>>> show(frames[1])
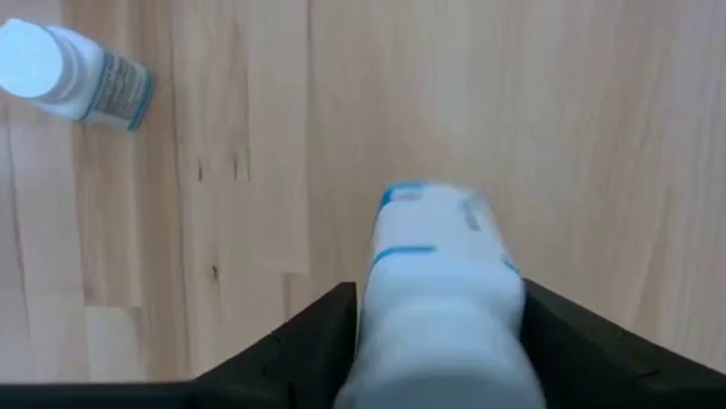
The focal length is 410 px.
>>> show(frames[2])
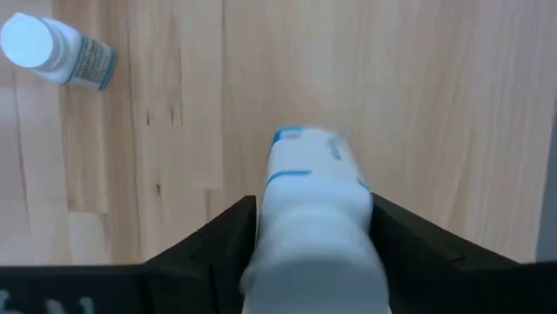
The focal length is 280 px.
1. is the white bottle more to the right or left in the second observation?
Left.
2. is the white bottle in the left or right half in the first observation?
Left.
